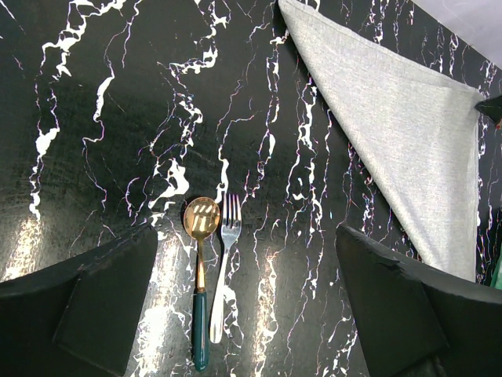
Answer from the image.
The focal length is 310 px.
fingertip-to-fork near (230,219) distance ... 20 centimeters
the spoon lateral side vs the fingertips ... Left
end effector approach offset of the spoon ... 10 centimeters
